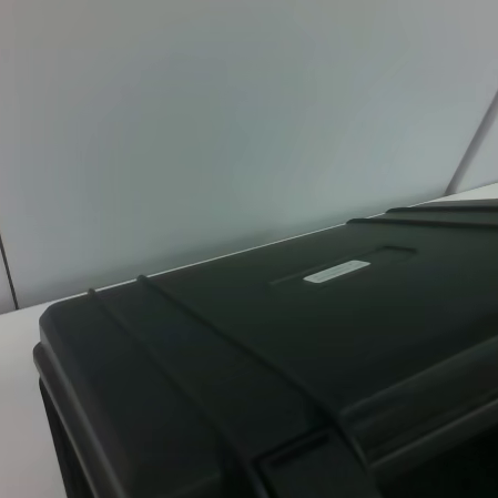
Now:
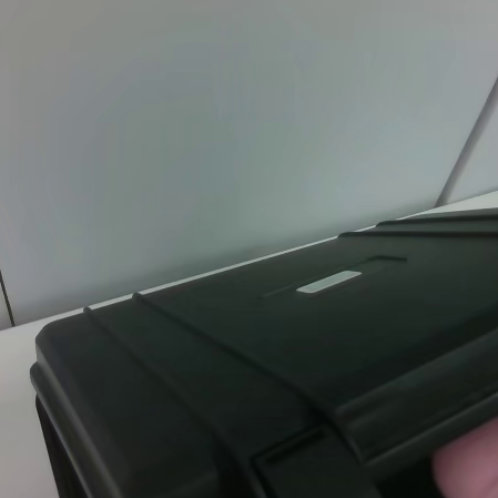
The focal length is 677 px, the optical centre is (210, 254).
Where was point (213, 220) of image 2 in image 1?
[220, 205]
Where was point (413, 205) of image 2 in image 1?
[421, 194]
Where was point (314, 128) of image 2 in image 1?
[324, 113]
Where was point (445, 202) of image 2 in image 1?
[455, 191]
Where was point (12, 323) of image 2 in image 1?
[16, 306]
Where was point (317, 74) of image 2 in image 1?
[329, 58]
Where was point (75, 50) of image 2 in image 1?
[85, 28]
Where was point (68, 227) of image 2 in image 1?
[73, 210]
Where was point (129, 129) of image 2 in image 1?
[137, 110]
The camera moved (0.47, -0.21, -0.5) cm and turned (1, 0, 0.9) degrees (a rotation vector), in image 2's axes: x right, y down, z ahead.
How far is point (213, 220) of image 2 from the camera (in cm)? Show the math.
Match in image 1: (220, 205)
Lens distortion: small
With the camera's turn undone = (220, 205) rotated by (-1, 0, -0.9) degrees = (219, 217)
Parallax in x = 219 - 213 = 6 px, too small to triangulate
Depth by eye ~ 50.0 cm
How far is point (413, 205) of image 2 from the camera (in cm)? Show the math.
Match in image 1: (421, 194)
Lens distortion: small
With the camera's turn undone = (421, 194) rotated by (-1, 0, -0.9) degrees = (420, 203)
Parallax in x = 420 - 413 = 7 px, too small to triangulate
Depth by eye ~ 60.0 cm
